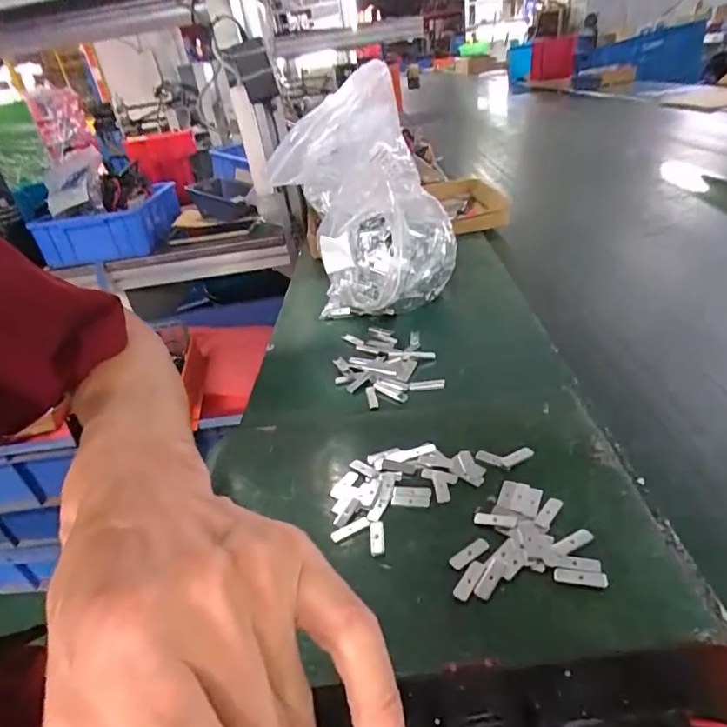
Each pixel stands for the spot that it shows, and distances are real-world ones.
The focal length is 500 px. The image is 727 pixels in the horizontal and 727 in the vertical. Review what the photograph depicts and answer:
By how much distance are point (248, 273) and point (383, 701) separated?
869 millimetres

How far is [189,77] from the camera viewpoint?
1.883 meters

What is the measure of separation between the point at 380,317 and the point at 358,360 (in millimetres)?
95

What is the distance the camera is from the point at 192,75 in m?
1.854

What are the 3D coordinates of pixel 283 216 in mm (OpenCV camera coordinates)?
(-137, -253, 855)

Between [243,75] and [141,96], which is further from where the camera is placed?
[141,96]

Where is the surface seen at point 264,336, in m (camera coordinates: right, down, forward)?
(-0.184, -0.051, 0.921)

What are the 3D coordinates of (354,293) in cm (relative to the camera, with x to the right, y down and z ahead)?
(-0.9, -7.2, 50.8)

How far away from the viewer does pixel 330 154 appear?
55.0cm

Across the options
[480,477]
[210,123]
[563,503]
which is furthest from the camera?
[210,123]

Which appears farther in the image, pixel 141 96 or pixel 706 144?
pixel 141 96

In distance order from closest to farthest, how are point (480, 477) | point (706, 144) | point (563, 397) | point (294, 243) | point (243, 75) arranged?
1. point (480, 477)
2. point (563, 397)
3. point (243, 75)
4. point (294, 243)
5. point (706, 144)

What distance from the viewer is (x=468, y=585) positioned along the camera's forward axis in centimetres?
26.7

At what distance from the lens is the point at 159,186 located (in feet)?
3.356

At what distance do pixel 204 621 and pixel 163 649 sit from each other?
0.012 metres

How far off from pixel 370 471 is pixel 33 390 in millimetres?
212

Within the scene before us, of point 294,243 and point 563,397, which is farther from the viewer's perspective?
point 294,243

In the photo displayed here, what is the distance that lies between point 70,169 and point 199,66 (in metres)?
1.207

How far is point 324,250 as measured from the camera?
509 millimetres

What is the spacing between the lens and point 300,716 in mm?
138

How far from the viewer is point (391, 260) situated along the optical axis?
1.689ft

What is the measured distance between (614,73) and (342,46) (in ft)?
3.171

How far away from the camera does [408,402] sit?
42.2cm
